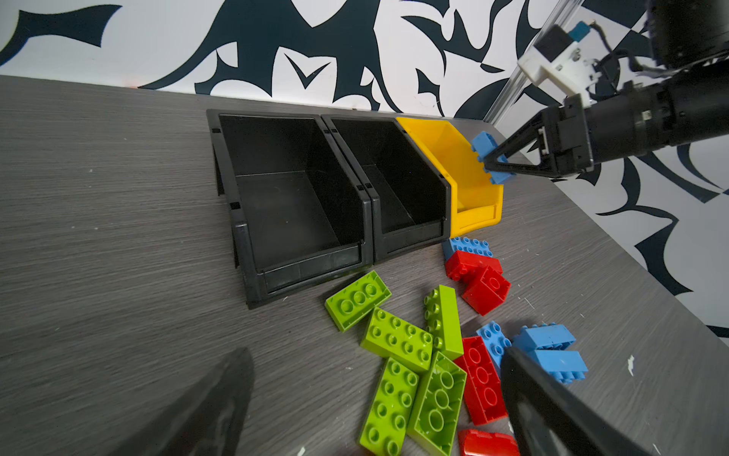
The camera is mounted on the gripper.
How far left or right of the fingertips is the blue lego at 497,342? I need it in cm. Return JSON. Count right as positive.
=> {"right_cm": 13.7}
How far left or right of the fingertips is the yellow bin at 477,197? I need it in cm. Return JSON. Count right as positive.
=> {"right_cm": 17.5}
How far left or right of the fingertips is the stray blue brick at 537,338? I need it in cm. Return JSON. Use signs: + is right.
=> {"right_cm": 17.9}
How far does the arm still need to advance before the fingertips are even with the blue lego at 497,342? I need it in cm. Return JSON.
=> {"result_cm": 12.5}
Tell me the distance from the viewpoint to the yellow bin. I need it in cm. Return JSON.
=> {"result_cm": 41.3}
